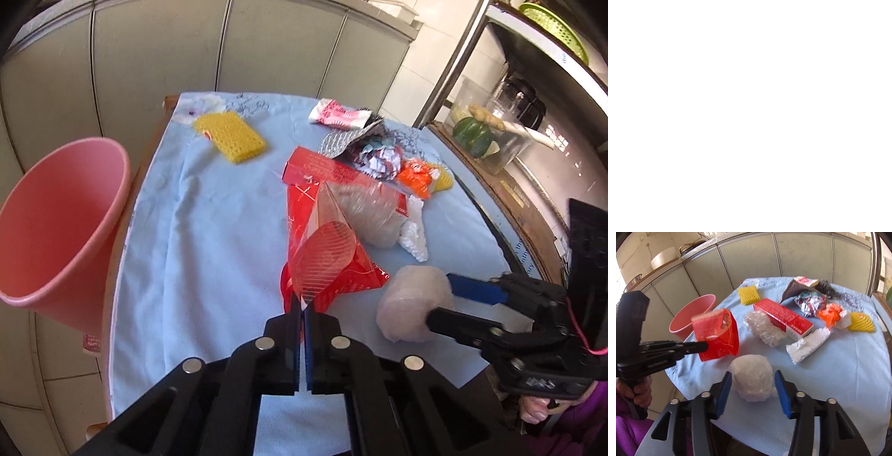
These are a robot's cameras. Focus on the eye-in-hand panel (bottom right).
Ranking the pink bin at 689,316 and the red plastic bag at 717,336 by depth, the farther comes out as the pink bin.
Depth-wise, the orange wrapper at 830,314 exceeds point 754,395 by 48 millimeters.
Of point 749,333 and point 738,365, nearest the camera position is point 738,365.
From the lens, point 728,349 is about 175 millimeters away.
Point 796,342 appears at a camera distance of 163 millimeters.
